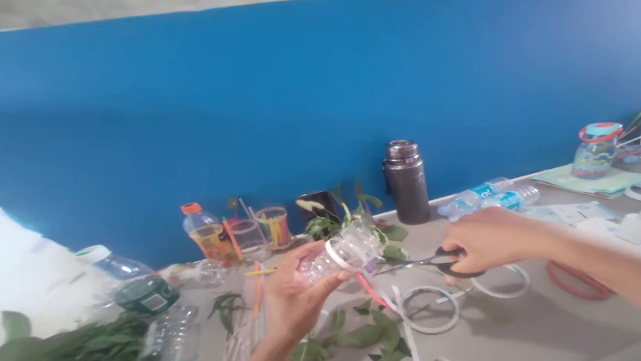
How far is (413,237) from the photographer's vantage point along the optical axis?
0.549 meters

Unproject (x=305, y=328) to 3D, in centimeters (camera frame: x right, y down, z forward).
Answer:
(-1.6, 21.8, 27.8)

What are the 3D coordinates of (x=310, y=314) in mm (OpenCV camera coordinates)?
(-11, 199, 280)

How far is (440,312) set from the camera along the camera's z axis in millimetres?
344

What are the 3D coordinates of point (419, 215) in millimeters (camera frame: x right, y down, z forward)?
(239, 111, 583)

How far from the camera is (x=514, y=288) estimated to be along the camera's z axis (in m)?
0.346

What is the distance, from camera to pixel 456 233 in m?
0.265

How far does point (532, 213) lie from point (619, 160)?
0.407 meters

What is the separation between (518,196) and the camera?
0.517 metres

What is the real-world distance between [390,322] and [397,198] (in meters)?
0.333

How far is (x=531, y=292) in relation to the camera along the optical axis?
33.1 cm

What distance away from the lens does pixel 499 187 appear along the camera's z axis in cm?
59.0

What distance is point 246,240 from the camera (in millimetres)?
634

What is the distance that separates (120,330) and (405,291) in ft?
1.549

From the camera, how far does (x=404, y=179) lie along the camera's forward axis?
540mm

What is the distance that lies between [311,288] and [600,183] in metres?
0.787

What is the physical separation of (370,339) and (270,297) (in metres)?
0.180
